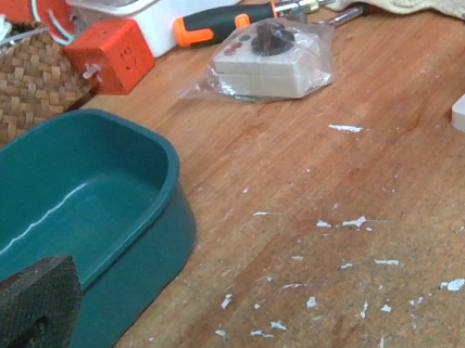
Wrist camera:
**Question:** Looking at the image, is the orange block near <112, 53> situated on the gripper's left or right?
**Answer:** Left

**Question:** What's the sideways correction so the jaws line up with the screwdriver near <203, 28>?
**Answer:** 0.088m to the left

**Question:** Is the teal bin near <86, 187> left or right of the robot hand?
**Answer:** Left

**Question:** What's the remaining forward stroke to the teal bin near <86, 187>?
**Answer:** 0.211m

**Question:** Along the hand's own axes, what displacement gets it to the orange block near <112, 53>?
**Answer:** 0.172m to the left, 0.046m down, 0.343m forward

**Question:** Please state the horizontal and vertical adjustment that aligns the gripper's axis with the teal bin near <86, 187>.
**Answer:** 0.157m to the left, 0.118m down

